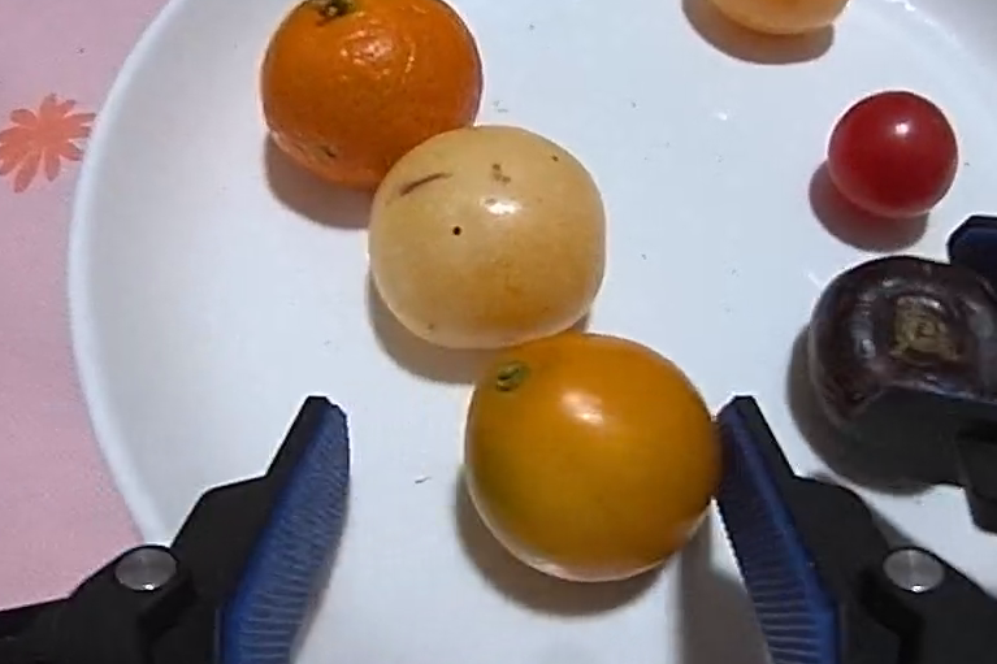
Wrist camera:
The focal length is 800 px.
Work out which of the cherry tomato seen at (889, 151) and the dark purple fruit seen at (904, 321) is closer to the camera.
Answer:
It's the dark purple fruit.
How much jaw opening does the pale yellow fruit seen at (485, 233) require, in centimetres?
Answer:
Around 4.1 cm, I'd say.
